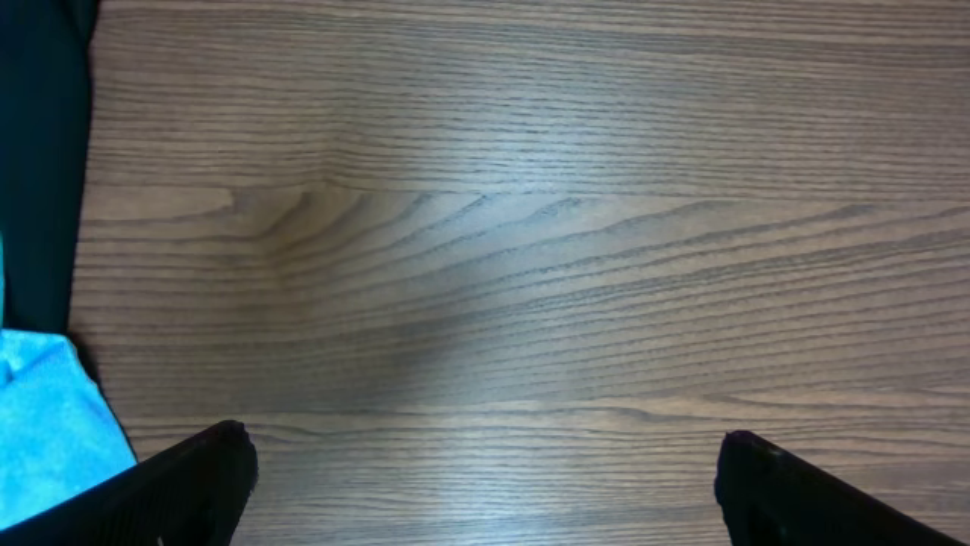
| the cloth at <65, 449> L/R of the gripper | left |
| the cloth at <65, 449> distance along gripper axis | 4.5 inches |
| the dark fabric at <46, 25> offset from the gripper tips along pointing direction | 6.9 inches |
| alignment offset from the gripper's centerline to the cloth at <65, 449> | left: 8.5 inches / down: 4.7 inches |
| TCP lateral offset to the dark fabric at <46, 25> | left: 7.8 inches |
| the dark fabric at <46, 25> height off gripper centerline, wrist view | up: 3.0 inches |
